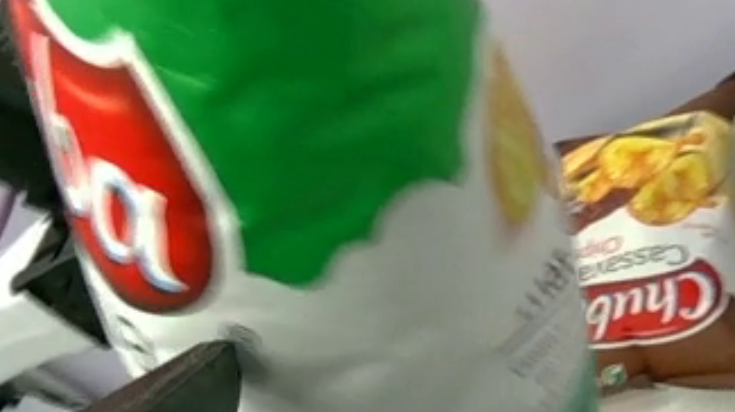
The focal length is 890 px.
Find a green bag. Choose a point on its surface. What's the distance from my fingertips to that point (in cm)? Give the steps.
Where the fingertips would meet: at (486, 361), depth: about 14.9 cm
Green bag: at (304, 168), depth: about 13.3 cm
Ahead = object depth - fingertip depth = 13.3 - 14.9 = -1.6 cm
Right of the fingertips: about -2.7 cm
Down from the fingertips: about -3.1 cm
Total distance = sqrt(ahead^2 + right^2 + down^2) = sqrt((-1.6)^2 + (-2.7)^2 + (-3.1)^2) = 4.4 cm
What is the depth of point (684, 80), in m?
0.89
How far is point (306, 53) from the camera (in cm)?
12.8
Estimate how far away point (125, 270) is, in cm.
14.7
